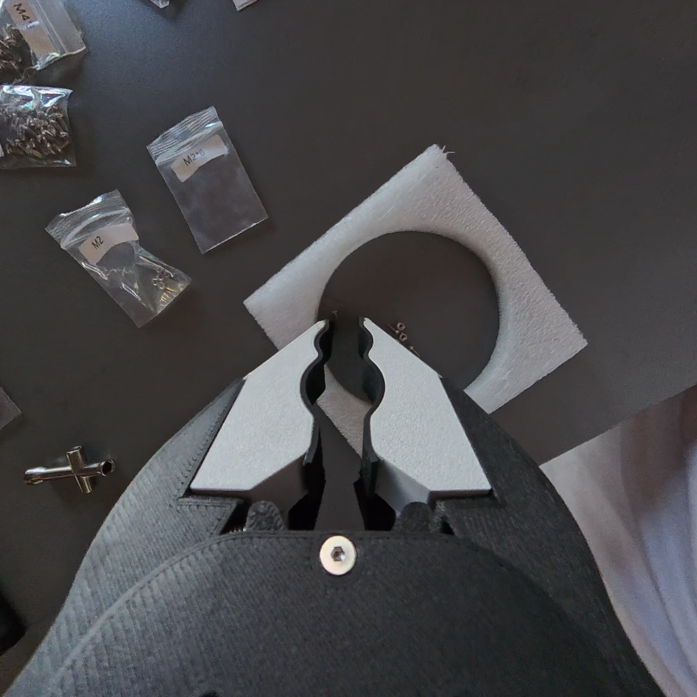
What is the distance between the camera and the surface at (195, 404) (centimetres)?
16.5cm

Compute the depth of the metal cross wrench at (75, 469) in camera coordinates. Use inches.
6.4in

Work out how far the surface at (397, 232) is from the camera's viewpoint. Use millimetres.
151mm

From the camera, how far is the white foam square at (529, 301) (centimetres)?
14.6cm

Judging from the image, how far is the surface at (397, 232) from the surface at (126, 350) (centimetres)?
16.1cm

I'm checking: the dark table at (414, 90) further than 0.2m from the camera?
no

